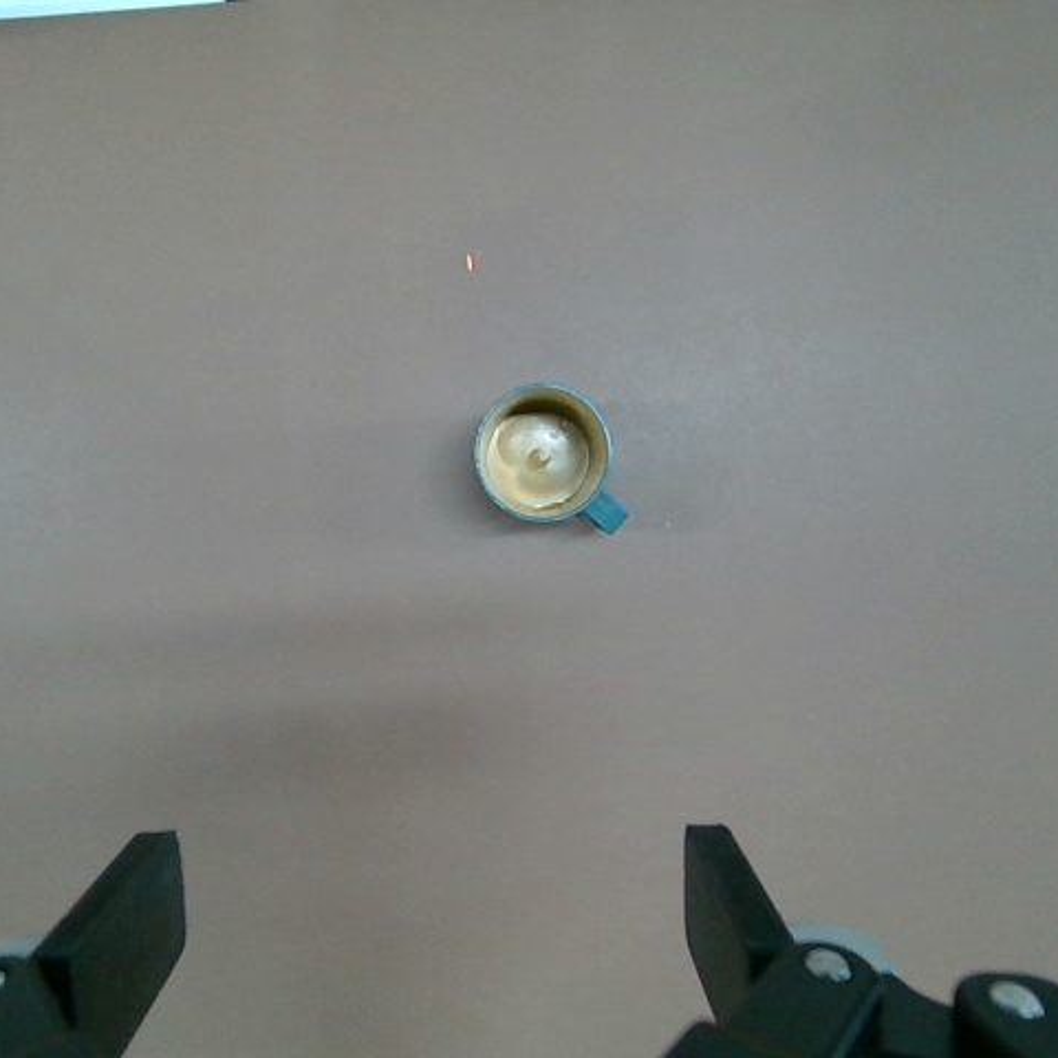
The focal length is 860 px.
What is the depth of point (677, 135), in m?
0.59
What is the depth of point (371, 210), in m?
0.60
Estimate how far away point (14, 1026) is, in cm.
9.6
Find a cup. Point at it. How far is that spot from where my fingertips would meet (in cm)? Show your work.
Where the fingertips would meet: pixel (434, 843), depth ≈ 16.4 cm
Cup: pixel (541, 439), depth ≈ 60.0 cm
Ahead = object depth - fingertip depth = 60.0 - 16.4 = 43.6 cm
Right of the fingertips ≈ 4.6 cm
Down from the fingertips ≈ -12.5 cm
Straight-line distance = √(ahead² + right² + down²) = √(43.6² + 4.6² + (-12.5)²) = 45.6 cm
